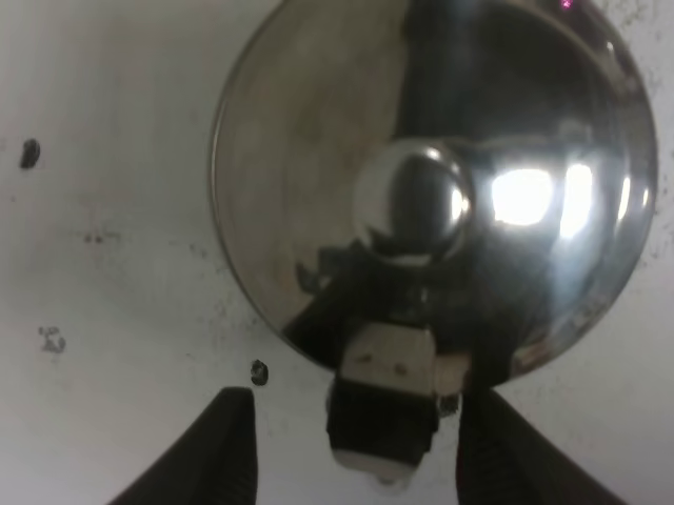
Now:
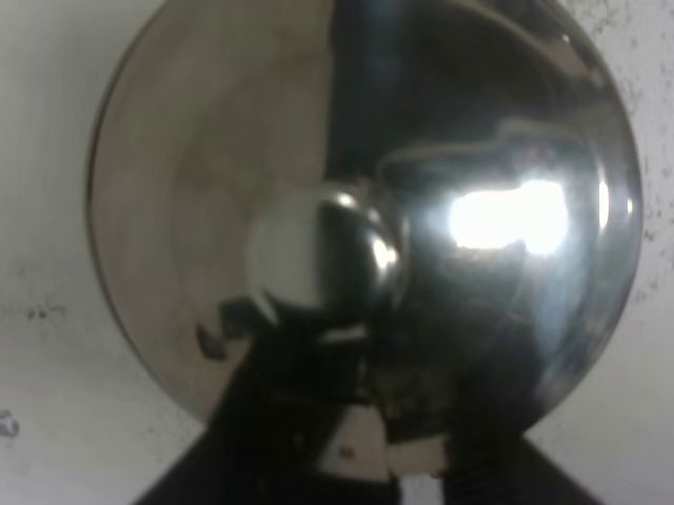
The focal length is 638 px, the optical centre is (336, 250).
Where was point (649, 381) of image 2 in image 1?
[643, 342]
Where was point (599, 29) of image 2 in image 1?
[628, 23]
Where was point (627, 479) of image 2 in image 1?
[615, 430]
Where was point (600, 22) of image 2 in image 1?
[630, 16]
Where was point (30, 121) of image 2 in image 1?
[107, 63]
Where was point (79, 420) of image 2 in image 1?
[122, 341]
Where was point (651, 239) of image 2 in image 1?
[657, 213]
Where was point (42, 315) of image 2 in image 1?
[98, 240]
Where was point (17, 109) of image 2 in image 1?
[97, 51]
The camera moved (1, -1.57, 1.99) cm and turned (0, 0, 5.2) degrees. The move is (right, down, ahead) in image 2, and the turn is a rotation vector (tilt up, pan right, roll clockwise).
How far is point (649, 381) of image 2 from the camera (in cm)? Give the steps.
In image 1: (643, 342)
Lens distortion: small
With the camera's turn undone = (643, 342) rotated by (0, 0, -5.2) degrees = (650, 314)
Parallax in y = 314 - 381 = -67 px
Pixels from centre = 314 - 250 = 64 px
Depth = (focal length · move down - pixels from centre · move ahead) / parallax = (638 · (-1.57) - 64 · 1.99) / (-67) = (-1001.66 - 127.36) / (-67) = -1129.02 / (-67) = 16.9 cm
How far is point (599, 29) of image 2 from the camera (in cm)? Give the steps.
In image 1: (628, 23)
Lens distortion: small
With the camera's turn undone = (628, 23) rotated by (0, 0, -5.2) degrees = (606, -3)
Parallax in y = -3 - 29 = -32 px
Pixels from centre = -3 - 250 = -253 px
Depth = (focal length · move down - pixels from centre · move ahead) / parallax = (638 · (-1.57) - (-253) · 1.99) / (-32) = (-1001.66 - (-503.47)) / (-32) = -498.19 / (-32) = 15.6 cm
